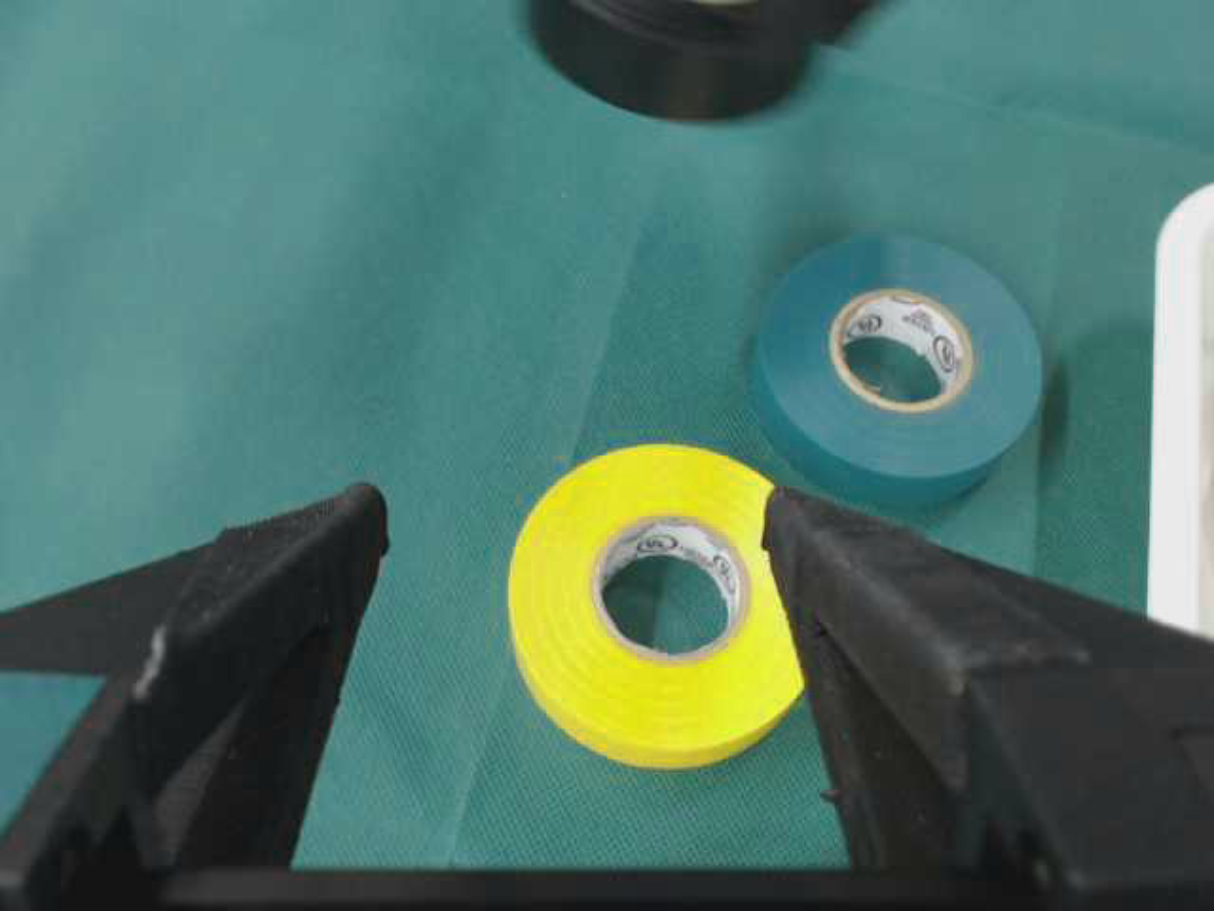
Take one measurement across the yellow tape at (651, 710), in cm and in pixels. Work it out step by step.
Real size ≈ 7.5 cm
Opposite edges: (624, 451), (674, 767)
Size in pixels = √((674 − 624)² + (767 − 451)²) = 320 px
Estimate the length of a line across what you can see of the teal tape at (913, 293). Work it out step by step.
Real size ≈ 7.0 cm
Opposite edges: (768, 318), (1025, 427)
Size in pixels = √((1025 − 768)² + (427 − 318)²) = 279 px
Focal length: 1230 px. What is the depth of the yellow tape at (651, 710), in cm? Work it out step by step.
Depth = focal length × real size / size in pixels = 1230 × 7.5 / 320 = 28.8 cm
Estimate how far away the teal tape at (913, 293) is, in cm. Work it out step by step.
Depth = focal length × real size / size in pixels = 1230 × 7.0 / 279 = 30.9 cm
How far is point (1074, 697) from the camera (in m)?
0.09
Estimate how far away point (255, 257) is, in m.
0.34
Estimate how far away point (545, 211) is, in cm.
35.6
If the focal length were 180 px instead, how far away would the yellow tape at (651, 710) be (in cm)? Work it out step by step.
Depth = focal length × real size / size in pixels = 180 × 7.5 / 320 = 4.2 cm
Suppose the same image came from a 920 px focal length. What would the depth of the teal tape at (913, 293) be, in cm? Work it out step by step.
Depth = focal length × real size / size in pixels = 920 × 7.0 / 279 = 23.1 cm
